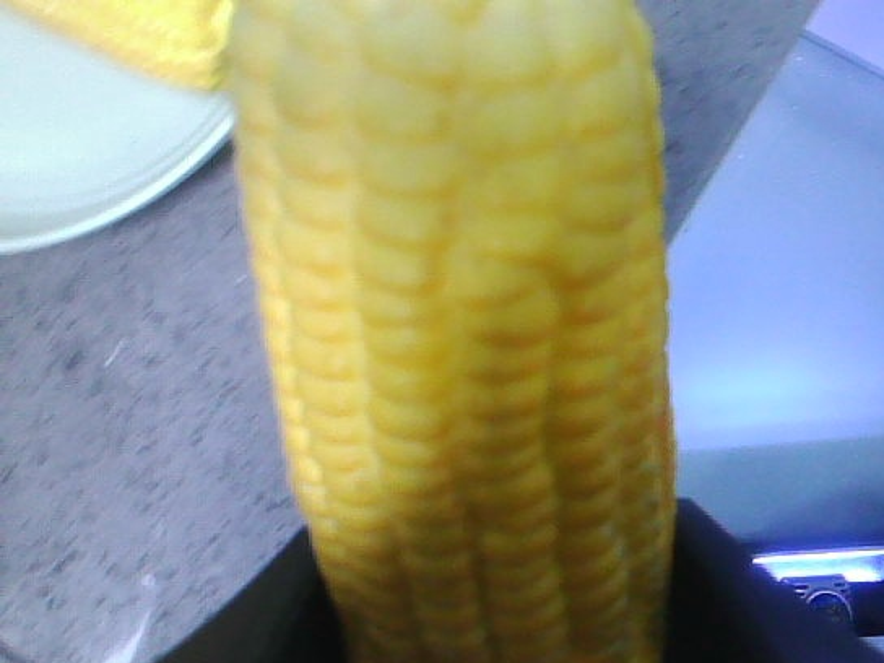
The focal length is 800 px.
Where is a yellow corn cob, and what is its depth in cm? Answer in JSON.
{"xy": [449, 158], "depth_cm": 7.0}
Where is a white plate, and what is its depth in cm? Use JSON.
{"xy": [73, 112], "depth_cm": 18.9}
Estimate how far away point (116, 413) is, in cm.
25.0
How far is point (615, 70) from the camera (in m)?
0.071
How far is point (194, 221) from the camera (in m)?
0.262
